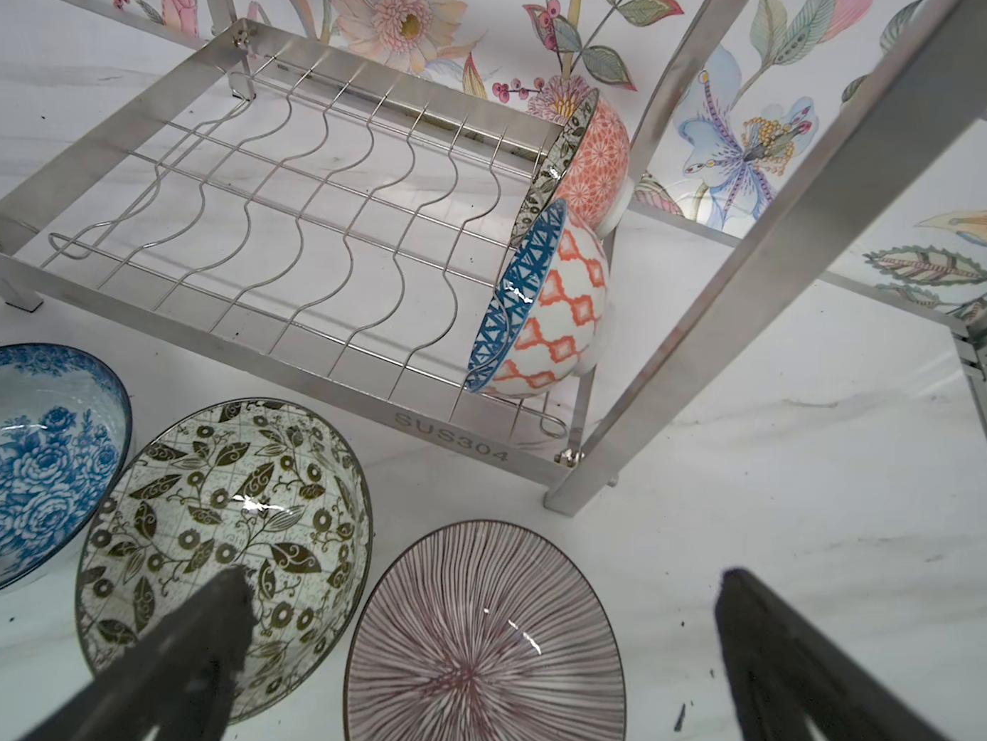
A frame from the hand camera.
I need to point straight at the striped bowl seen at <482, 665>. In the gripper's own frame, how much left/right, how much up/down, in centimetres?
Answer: You'd move 0.3 centimetres right and 15.5 centimetres down.
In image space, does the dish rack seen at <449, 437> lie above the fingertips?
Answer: Yes.
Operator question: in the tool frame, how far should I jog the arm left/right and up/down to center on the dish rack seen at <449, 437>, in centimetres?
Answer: Move the gripper 1.4 centimetres left and 8.2 centimetres down.
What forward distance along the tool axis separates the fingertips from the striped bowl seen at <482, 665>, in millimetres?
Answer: 74 millimetres from the fingertips.
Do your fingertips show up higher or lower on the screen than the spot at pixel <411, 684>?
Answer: In the 2D image, the fingertips appear higher than the spot at pixel <411, 684>.
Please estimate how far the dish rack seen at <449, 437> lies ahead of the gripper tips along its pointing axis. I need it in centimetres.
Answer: Something like 14.5 centimetres.
